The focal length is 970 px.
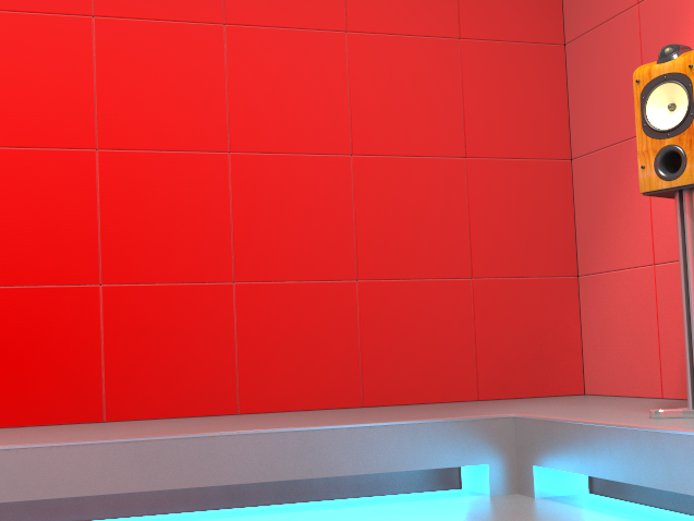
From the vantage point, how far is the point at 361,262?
3838 mm

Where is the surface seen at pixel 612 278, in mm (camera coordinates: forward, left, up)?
(3941, -1061, -74)

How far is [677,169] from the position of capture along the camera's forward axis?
2.85m

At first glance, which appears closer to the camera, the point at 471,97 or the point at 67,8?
the point at 67,8

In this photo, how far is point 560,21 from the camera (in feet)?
14.0

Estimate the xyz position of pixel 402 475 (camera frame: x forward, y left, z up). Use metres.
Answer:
(3.16, -0.18, -0.71)

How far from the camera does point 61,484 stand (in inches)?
103

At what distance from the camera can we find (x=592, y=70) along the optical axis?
4073mm

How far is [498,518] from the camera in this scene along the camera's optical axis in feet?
8.71

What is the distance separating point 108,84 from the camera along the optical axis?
3566 mm

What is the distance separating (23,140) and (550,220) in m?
2.16

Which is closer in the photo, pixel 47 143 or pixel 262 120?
pixel 47 143

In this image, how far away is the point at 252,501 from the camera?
2984 mm

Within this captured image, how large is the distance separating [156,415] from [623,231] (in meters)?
1.95

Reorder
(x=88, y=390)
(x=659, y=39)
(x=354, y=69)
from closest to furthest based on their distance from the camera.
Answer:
(x=88, y=390) → (x=659, y=39) → (x=354, y=69)

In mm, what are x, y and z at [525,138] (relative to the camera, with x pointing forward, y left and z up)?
(4148, -749, 510)

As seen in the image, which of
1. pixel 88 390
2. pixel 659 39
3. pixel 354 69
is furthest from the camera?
pixel 354 69

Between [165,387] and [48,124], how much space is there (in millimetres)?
1049

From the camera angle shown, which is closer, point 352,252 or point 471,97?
point 352,252

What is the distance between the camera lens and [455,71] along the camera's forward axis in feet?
13.4

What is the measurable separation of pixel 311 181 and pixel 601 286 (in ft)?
4.15

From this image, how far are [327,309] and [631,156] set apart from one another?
131 cm

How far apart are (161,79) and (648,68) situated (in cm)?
175
